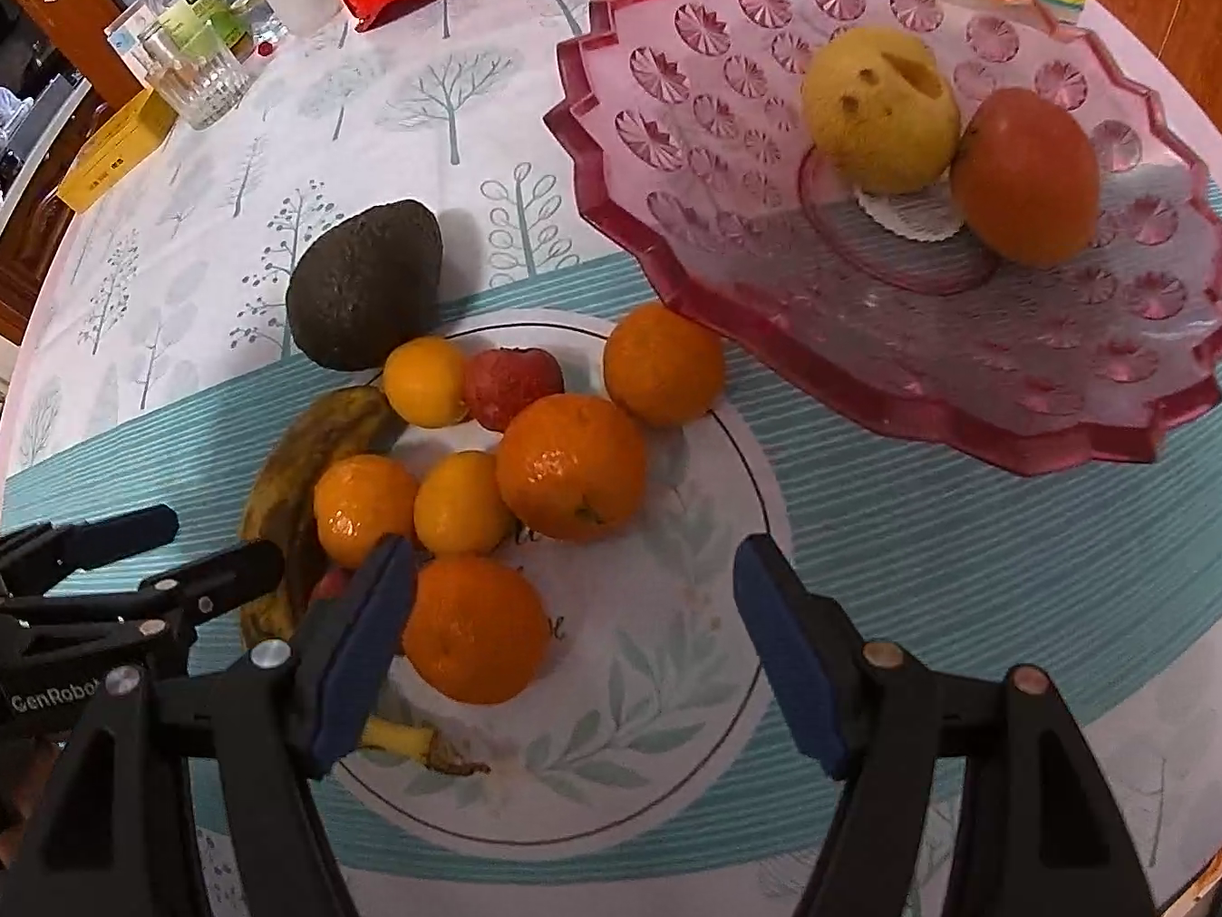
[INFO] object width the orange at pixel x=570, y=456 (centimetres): 4
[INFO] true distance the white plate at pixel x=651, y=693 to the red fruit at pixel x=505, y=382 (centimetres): 11
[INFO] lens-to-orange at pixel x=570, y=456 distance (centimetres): 15
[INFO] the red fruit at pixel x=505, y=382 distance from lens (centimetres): 17
